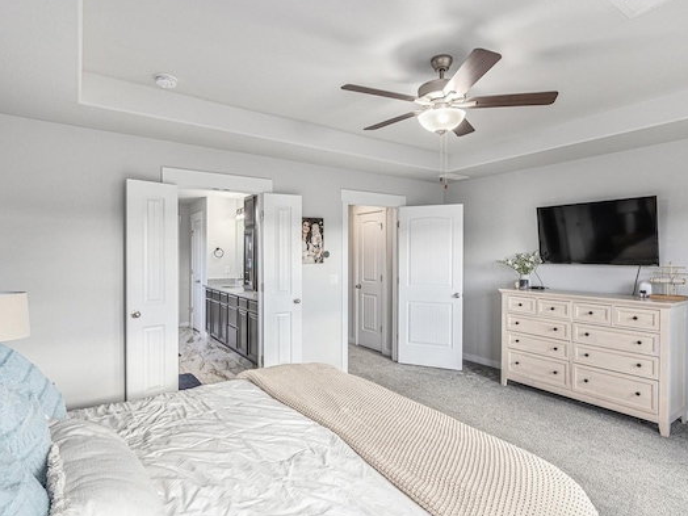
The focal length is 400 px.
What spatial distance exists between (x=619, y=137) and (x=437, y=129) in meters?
1.93

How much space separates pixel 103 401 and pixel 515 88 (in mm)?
4020

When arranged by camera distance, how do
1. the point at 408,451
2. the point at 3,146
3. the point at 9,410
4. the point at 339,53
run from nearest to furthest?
the point at 9,410 < the point at 408,451 < the point at 339,53 < the point at 3,146

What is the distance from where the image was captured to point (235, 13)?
2120 mm

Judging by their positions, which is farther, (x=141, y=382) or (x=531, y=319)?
(x=531, y=319)

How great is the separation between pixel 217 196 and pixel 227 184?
3339 mm

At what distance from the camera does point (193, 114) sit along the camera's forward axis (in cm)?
321

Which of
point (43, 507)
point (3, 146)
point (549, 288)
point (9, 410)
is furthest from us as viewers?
point (549, 288)

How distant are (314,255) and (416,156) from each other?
1638mm

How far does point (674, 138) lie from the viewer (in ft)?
11.1

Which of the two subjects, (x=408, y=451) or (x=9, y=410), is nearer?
(x=9, y=410)

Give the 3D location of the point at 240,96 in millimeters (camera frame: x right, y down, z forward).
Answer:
(-797, -1253, 3176)

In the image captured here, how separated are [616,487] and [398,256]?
10.8 feet

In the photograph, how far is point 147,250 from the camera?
338 centimetres

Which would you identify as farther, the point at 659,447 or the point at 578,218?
the point at 578,218

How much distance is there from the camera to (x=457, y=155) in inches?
189

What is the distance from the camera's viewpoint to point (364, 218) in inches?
240

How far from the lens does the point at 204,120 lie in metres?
3.25

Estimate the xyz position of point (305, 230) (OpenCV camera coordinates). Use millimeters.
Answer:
(-423, -302, 4459)

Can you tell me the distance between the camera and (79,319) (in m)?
3.22

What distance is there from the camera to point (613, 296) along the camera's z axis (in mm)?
3623

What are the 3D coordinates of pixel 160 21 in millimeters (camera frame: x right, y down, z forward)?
(-973, -1257, 2199)

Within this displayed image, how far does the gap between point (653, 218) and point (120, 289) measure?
4.61m
